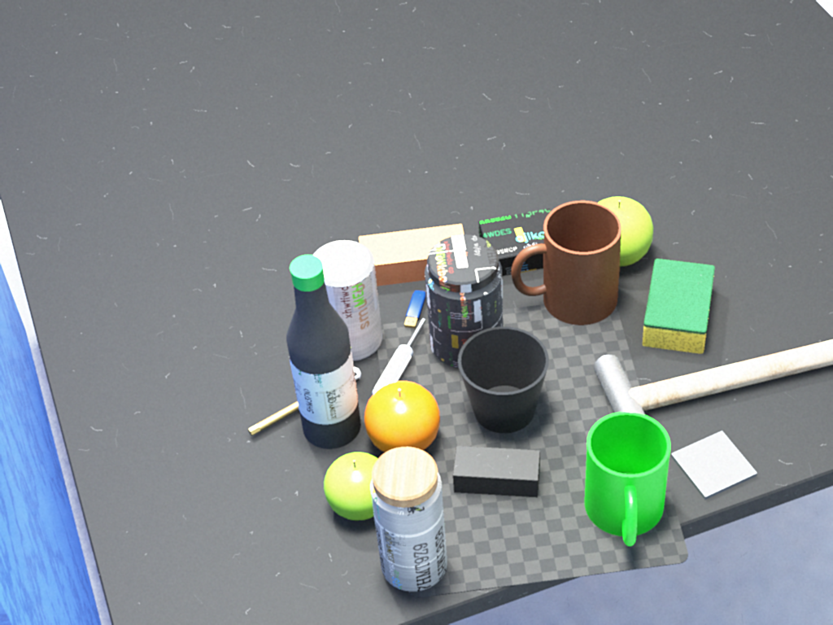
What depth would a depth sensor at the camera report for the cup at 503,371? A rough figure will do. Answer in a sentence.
Relative to the camera, the cup at 503,371 sits at a depth of 5 ft.
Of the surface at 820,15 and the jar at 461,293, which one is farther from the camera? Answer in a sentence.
For the jar at 461,293 versus the surface at 820,15, the deeper object is the surface at 820,15.
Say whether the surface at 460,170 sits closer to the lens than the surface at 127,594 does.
no
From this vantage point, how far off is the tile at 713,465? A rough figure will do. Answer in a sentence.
The estimated depth of the tile at 713,465 from the camera is 5 ft.
